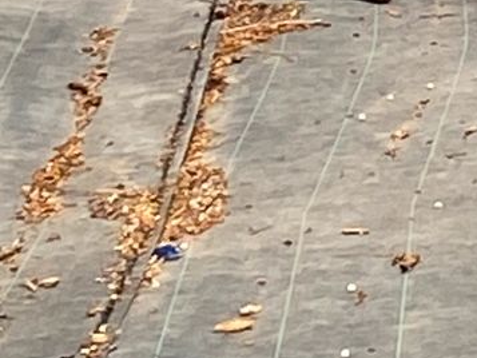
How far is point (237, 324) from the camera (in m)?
4.99
